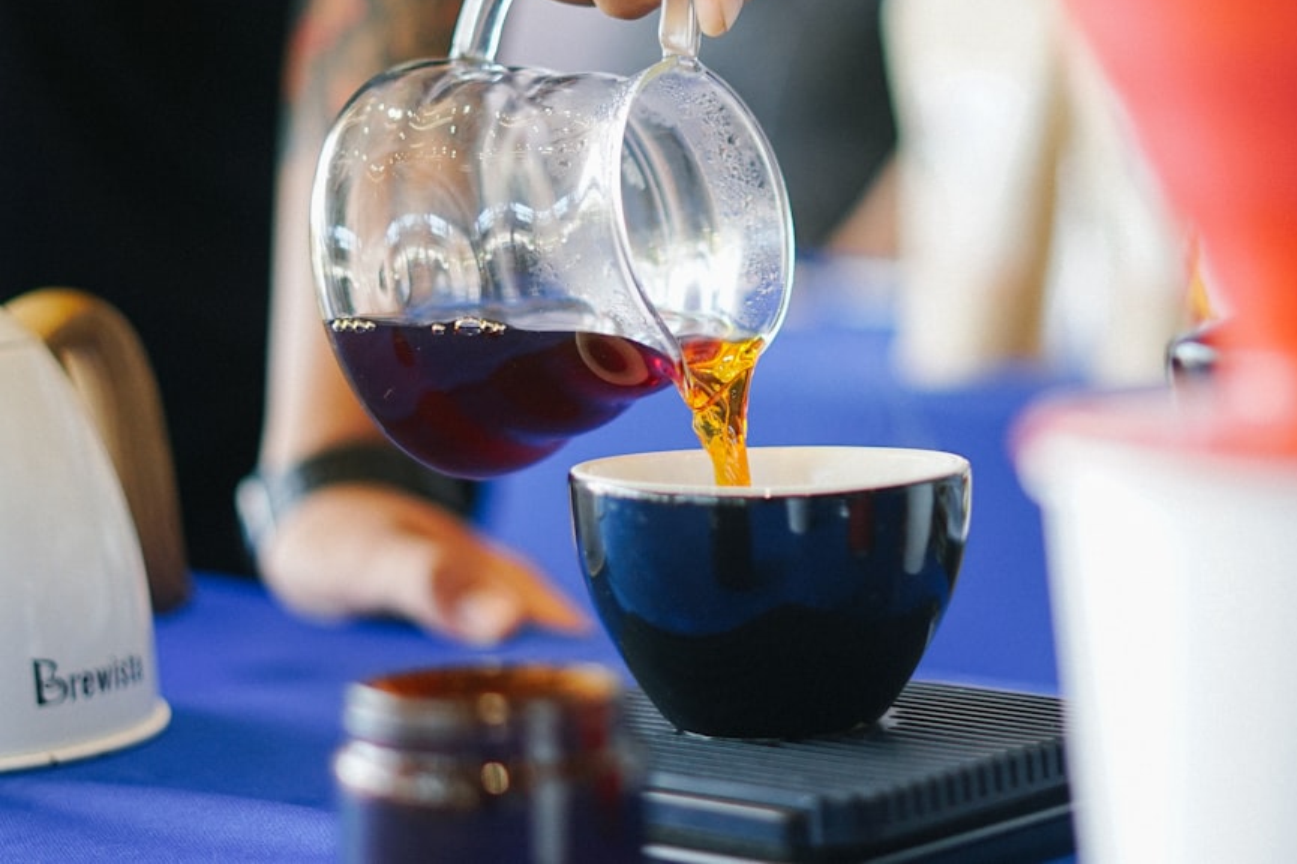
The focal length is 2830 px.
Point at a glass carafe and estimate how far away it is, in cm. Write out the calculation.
Location: (542, 239)
Opposite edges: (330, 333), (762, 135)
Apparent size = √((762 − 330)² + (333 − 135)²) = 475 px
True size ≈ 11.3 cm
Distance from the camera = focal length × true size / apparent size = 2830 × 11.3 / 475 = 67.3 cm
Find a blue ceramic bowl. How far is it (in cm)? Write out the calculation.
Location: (771, 579)
Opposite edges: (588, 588), (957, 570)
Apparent size = √((957 − 588)² + (588 − 570)²) = 369 px
True size ≈ 7.9 cm
Distance from the camera = focal length × true size / apparent size = 2830 × 7.9 / 369 = 60.6 cm
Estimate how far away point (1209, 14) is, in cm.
44.5
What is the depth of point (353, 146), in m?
0.678
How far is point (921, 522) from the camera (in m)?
0.609
